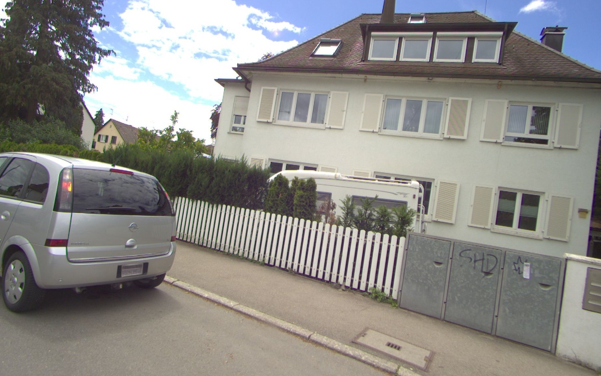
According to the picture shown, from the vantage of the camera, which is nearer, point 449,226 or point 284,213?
point 284,213

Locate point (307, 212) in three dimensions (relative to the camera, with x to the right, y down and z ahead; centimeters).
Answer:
(15, 49, 659)

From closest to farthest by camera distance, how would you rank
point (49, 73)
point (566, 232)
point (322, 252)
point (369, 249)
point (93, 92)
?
point (369, 249) < point (322, 252) < point (566, 232) < point (49, 73) < point (93, 92)

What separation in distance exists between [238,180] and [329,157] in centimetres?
619

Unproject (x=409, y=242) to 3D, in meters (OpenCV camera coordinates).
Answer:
(1.79, 0.86, 5.30)

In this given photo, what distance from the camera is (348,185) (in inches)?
361

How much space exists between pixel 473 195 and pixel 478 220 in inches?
34.0

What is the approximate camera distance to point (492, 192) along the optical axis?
36.4 feet

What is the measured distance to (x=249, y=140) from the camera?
549 inches

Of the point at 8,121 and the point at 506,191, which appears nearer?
the point at 506,191

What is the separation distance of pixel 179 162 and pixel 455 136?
926cm

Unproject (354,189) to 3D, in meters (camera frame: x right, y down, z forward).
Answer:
(1.50, 0.03, 9.09)

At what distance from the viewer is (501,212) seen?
1123 cm

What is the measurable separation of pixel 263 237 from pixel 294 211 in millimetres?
902

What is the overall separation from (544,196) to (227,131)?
12828mm

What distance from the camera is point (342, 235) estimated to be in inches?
234

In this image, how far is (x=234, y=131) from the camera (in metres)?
15.6

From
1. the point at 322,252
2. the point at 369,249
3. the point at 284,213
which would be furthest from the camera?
the point at 284,213

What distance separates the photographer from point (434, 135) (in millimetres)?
11938

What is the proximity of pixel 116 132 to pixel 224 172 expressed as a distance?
193 feet

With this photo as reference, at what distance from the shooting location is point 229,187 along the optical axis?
24.4 ft

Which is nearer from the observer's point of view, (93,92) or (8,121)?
(8,121)

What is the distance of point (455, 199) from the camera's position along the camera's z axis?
11.3m
